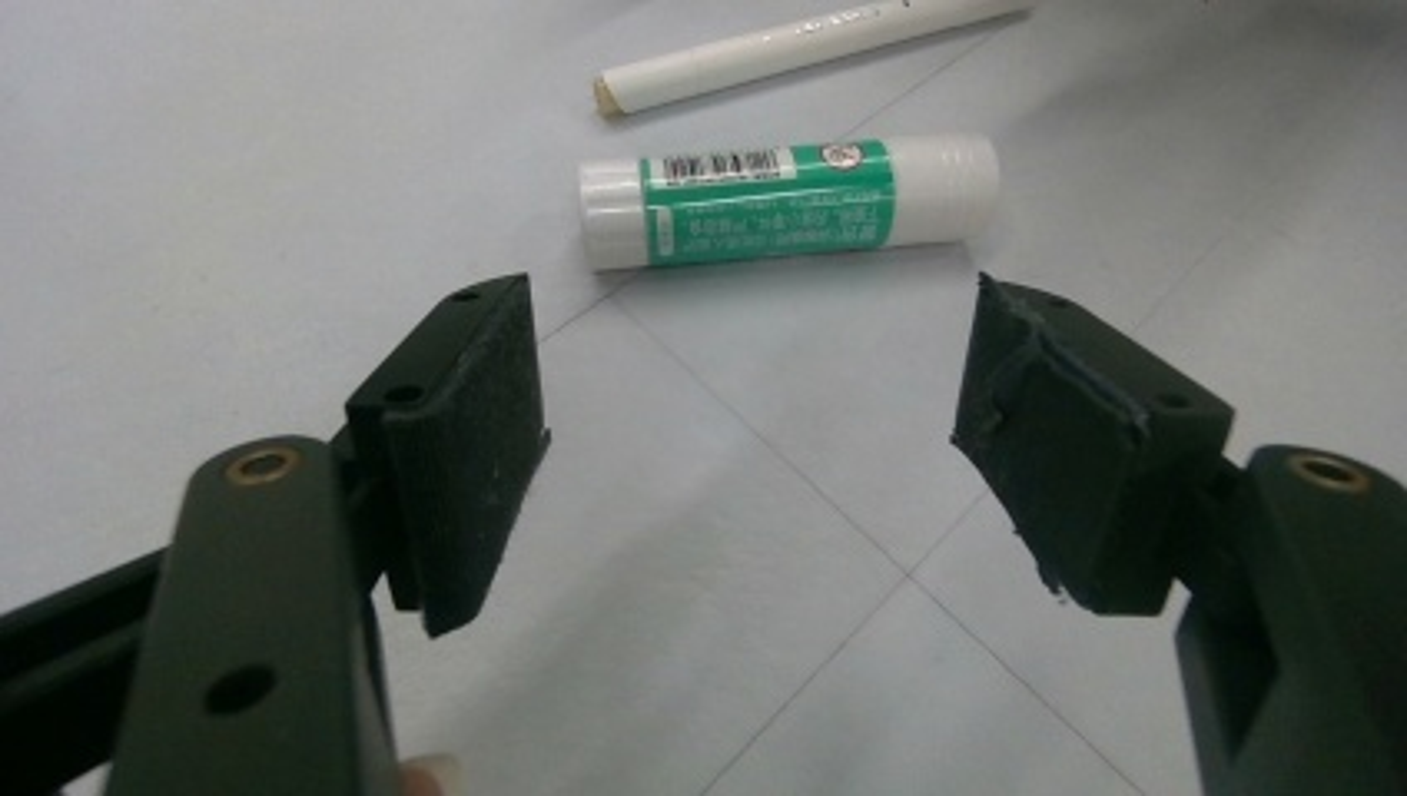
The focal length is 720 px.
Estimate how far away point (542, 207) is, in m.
0.187
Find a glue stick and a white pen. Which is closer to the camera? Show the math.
Glue stick: at (897, 190), depth ≈ 16.2 cm
White pen: at (658, 81), depth ≈ 20.0 cm
Comparison: 16.2 < 20.0
Answer: glue stick
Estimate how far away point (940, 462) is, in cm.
15.3
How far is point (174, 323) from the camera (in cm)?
16.7
